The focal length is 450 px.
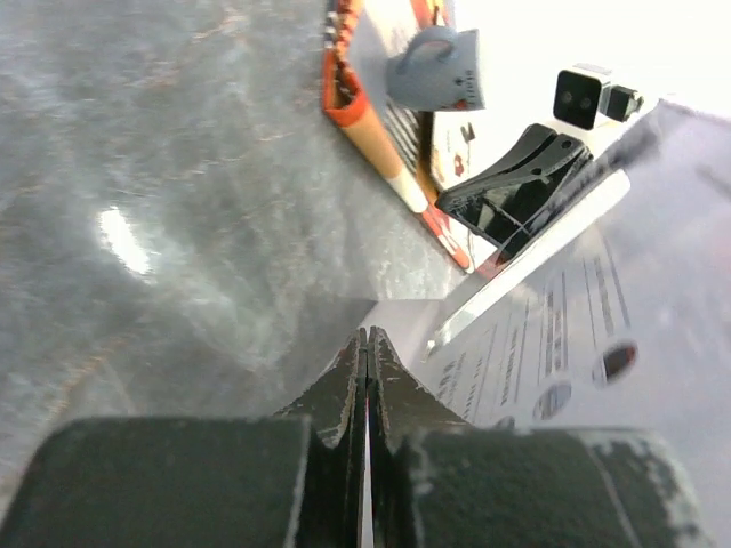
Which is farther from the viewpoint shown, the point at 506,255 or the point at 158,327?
the point at 506,255

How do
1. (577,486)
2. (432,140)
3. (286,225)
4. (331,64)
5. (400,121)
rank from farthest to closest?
(432,140) > (400,121) > (331,64) > (286,225) > (577,486)

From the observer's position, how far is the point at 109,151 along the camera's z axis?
161 mm

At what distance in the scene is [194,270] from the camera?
20.0 centimetres

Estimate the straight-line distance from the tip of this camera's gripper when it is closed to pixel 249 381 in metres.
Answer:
0.11

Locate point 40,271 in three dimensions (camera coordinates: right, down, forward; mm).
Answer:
(-104, -1, 139)

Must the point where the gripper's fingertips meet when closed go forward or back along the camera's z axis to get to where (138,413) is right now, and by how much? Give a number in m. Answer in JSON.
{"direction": "forward", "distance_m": 0.023}

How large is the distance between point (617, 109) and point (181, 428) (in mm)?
393

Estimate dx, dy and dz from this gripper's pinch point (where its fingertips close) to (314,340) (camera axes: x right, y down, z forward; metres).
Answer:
(-0.037, 0.025, 0.151)

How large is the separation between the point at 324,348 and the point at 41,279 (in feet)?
0.64

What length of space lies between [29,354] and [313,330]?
0.18 metres

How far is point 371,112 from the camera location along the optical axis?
1.061ft

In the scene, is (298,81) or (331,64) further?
(331,64)

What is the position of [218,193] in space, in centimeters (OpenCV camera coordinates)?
(-7.3, -3.9, 21.4)

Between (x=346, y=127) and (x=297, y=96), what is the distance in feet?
0.17

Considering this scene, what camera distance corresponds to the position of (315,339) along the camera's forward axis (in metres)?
0.30

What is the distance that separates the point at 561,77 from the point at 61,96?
33.8 centimetres

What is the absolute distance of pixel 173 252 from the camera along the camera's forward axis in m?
0.19

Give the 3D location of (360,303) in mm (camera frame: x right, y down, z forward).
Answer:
(-10, 23, 370)

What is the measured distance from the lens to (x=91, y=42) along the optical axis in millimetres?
154

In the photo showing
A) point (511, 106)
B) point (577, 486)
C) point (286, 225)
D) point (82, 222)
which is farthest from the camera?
point (511, 106)

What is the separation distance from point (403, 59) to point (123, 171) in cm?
30.2

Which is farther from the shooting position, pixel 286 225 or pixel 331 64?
pixel 331 64

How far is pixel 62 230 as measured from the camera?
145 mm

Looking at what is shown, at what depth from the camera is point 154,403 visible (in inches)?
7.06

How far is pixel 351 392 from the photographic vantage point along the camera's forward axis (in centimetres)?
8.9

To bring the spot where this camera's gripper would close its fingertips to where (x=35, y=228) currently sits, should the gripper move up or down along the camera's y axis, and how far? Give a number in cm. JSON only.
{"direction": "up", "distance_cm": 3.3}
